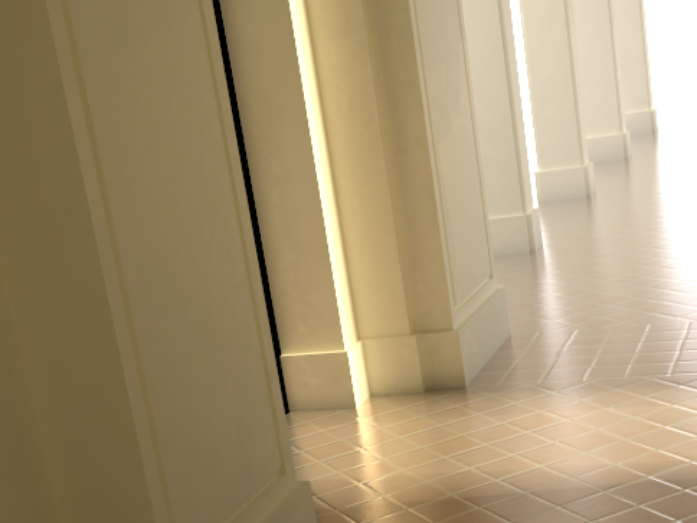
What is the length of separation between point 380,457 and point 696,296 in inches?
165

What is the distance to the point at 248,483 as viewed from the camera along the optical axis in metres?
5.83

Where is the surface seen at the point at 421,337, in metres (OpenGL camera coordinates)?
(0.53, -0.56, -9.25)

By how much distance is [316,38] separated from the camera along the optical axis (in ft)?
29.6

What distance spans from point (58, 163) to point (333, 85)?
4427mm

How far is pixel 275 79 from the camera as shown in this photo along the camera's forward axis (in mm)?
8846

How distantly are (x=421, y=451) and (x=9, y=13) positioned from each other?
417 centimetres

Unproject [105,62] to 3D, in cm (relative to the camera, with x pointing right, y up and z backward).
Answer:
(-95, 77, -503)

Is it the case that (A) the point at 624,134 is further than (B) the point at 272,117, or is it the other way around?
(A) the point at 624,134

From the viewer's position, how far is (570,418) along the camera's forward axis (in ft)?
26.6

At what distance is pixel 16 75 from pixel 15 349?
1.07 meters

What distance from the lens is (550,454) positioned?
747cm

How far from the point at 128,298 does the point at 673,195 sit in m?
12.8

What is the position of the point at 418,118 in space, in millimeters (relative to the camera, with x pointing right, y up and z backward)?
(483, 978, -8981)

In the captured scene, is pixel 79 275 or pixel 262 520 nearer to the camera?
pixel 79 275

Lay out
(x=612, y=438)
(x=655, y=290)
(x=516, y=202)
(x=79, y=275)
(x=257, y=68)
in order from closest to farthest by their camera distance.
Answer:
(x=79, y=275) → (x=612, y=438) → (x=257, y=68) → (x=655, y=290) → (x=516, y=202)

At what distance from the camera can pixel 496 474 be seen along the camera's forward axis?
7.27 meters

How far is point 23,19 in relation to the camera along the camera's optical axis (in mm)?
4722

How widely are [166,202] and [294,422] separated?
154 inches

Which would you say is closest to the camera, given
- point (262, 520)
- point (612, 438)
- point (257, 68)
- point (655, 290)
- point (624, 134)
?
point (262, 520)

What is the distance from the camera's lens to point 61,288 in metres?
4.92

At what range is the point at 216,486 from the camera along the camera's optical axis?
5528mm
